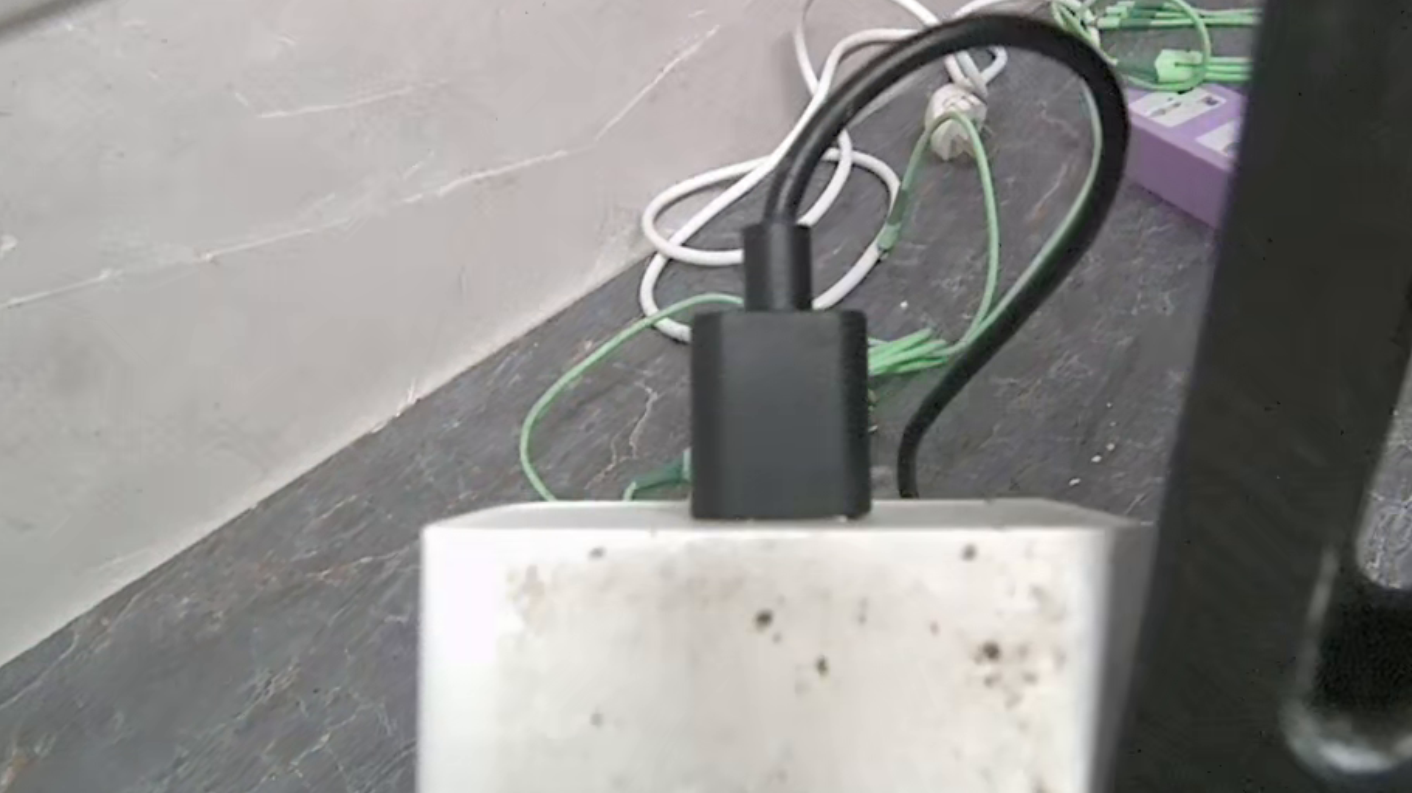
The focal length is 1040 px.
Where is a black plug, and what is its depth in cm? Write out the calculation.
Pixel: (778, 360)
Edges: (691, 370), (865, 368)
Span in pixels = sqrt((865 - 691)**2 + (370 - 368)**2) = 174 px
Physical span ~ 1.4 cm
Distance from the camera = focal length * physical span / span in pixels = 1040 * 1.4 / 174 = 8.4 cm
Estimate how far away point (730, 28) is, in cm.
61.1
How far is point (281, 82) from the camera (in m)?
0.476
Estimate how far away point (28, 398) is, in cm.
45.3
